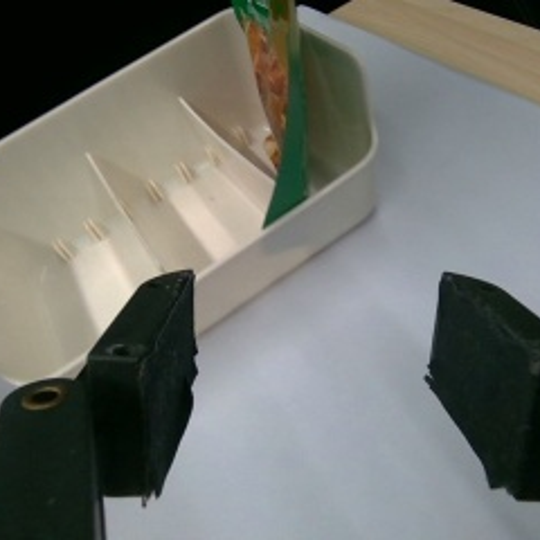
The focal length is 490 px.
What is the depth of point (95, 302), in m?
0.316
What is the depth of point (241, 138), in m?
0.362
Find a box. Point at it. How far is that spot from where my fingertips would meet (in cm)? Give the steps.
Where the fingertips would meet: pixel (305, 298), depth ≈ 11.2 cm
Box: pixel (41, 248), depth ≈ 33.4 cm
Ahead = object depth − fingertip depth = 33.4 − 11.2 = 22.2 cm
Right of the fingertips ≈ -16.3 cm
Down from the fingertips ≈ -2.1 cm
Straight-line distance = √(ahead² + right² + down²) = √(22.2² + (-16.3)² + (-2.1)²) = 27.6 cm
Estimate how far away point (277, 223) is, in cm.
24.2
